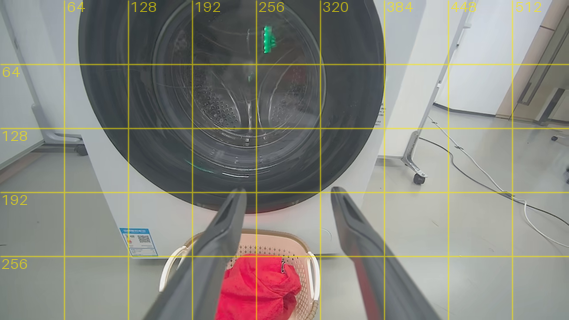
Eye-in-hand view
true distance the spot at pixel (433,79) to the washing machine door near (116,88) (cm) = 104.0
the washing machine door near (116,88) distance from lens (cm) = 28.4
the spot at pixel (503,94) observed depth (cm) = 224.8
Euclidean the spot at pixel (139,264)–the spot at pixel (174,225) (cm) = 19.4
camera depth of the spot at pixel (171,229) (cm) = 45.1
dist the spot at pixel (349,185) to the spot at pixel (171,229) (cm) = 37.7
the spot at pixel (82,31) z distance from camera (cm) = 24.1
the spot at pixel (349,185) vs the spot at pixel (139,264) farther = spot at pixel (139,264)
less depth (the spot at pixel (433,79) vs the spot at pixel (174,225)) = spot at pixel (174,225)
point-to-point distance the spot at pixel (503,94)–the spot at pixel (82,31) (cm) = 334.8
